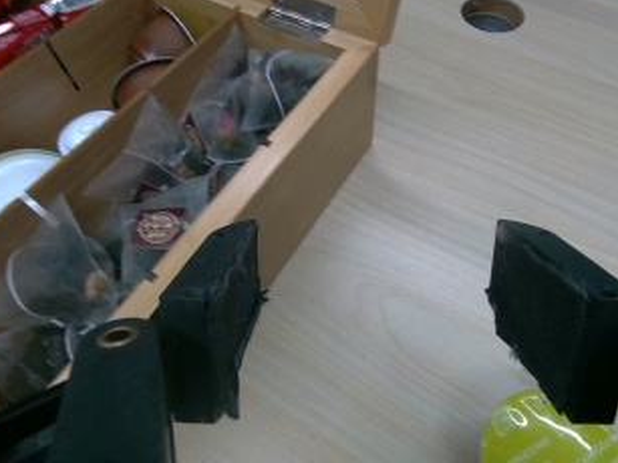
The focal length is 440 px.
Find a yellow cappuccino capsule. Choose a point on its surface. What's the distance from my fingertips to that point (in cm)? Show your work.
Where the fingertips would meet: pixel (371, 246), depth: about 11.2 cm
Yellow cappuccino capsule: pixel (532, 435), depth: about 15.8 cm
Ahead = object depth - fingertip depth = 15.8 - 11.2 = 4.6 cm
Right of the fingertips: about 6.2 cm
Down from the fingertips: about 7.2 cm
Straight-line distance = sqrt(ahead^2 + right^2 + down^2) = sqrt(4.6^2 + 6.2^2 + 7.2^2) = 10.6 cm
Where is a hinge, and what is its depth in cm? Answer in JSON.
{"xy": [298, 15], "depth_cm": 22.8}
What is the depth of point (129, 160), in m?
0.195
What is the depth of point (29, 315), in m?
0.170
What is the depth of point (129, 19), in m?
0.255
